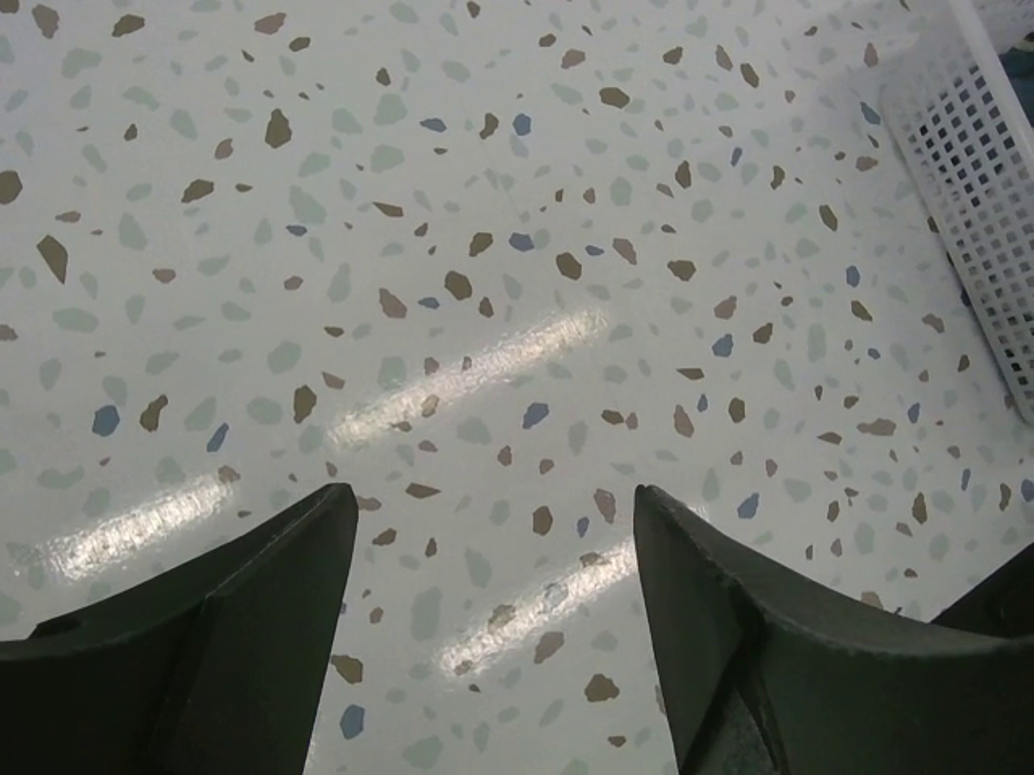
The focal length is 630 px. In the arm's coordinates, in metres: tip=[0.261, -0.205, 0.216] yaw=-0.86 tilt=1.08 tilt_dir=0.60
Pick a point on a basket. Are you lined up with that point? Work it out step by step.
Basket: pixel (954, 112)
Where the gripper would land if lowered vertically: (430, 519)
Offset right in the picture ≈ 0.328 m
Offset up in the picture ≈ 0.263 m
Picture right, in the arm's axes = (cos(yaw), sin(yaw)) = (cos(-0.86), sin(-0.86)) = (0.652, -0.758)
Picture up, in the arm's axes = (-sin(yaw), cos(yaw)) = (0.758, 0.652)
Move = offset right × picture right + offset up × picture up = 0.328 × (0.652, -0.758) + 0.263 × (0.758, 0.652) = (0.413, -0.077) m
Goal = tip + move = (0.261, -0.205) + (0.413, -0.077) = (0.674, -0.282) m
Distance to move = √(0.413² + (-0.077)²) = 0.420 m
Lined up (within 0.02 m)? 0.420 ≥ 0.02, so no
